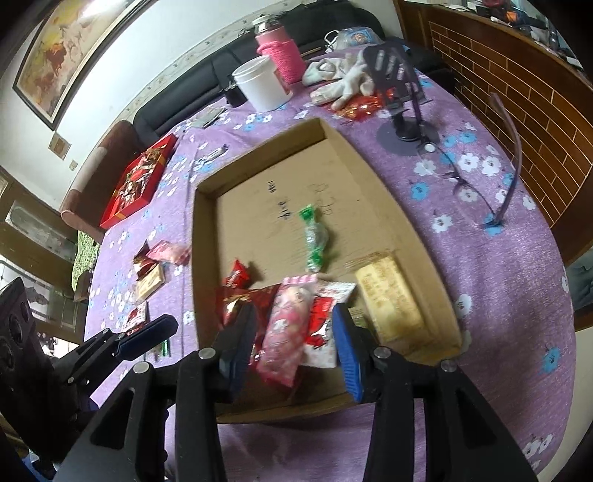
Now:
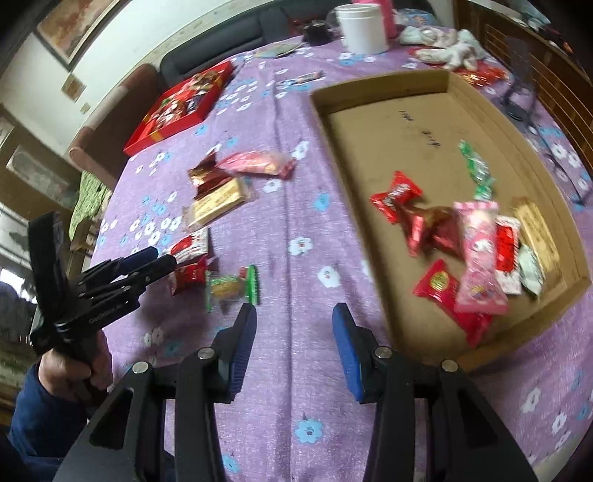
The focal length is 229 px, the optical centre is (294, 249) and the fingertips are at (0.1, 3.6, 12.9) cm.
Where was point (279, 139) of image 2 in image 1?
[185, 228]
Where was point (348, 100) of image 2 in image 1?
[228, 182]
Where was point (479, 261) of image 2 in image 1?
[270, 340]
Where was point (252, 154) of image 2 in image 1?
[163, 247]
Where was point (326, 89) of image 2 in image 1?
[207, 180]
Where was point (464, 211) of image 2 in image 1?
[283, 289]
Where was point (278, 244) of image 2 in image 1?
[178, 316]
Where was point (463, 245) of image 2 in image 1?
[268, 324]
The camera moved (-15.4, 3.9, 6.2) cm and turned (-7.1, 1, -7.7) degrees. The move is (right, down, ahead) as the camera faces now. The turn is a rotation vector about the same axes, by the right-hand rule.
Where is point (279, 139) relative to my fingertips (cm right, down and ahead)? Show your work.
Match in image 1: (185, 228)
Lens distortion: too large to triangulate
Estimated depth ~ 26.3 cm
Right of the camera ~ -1.9 cm
Down from the camera ~ -13.7 cm
From the fingertips = (right, down, depth) - fingertips = (-1.9, -13.7, 26.3) - (0.1, 3.6, 12.9) = (-2.0, -17.3, 13.4) cm
Would closing now pinch that exact spot? no
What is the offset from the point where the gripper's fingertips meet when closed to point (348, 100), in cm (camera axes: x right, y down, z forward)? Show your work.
Match in image 1: (228, 182)
Lens distortion: too large to triangulate
Estimated depth ~ 23.6 cm
Right of the camera ~ 6.8 cm
Down from the camera ~ -18.7 cm
From the fingertips = (right, down, depth) - fingertips = (6.8, -18.7, 23.6) - (0.1, 3.6, 12.9) = (6.7, -22.3, 10.7) cm
Would closing now pinch that exact spot? no
